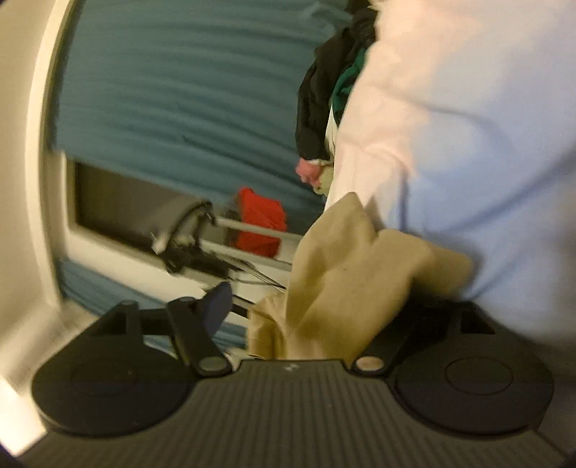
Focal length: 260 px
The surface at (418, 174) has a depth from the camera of 13.3 cm.
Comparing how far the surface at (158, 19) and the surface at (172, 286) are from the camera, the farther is the surface at (172, 286).
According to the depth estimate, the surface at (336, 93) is 75.7 cm from the camera.
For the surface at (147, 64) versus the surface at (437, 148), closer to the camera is the surface at (437, 148).
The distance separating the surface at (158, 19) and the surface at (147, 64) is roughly 26.4 cm.
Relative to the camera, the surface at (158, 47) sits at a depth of 105.6 cm.
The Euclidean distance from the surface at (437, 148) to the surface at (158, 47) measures 149.1 cm.
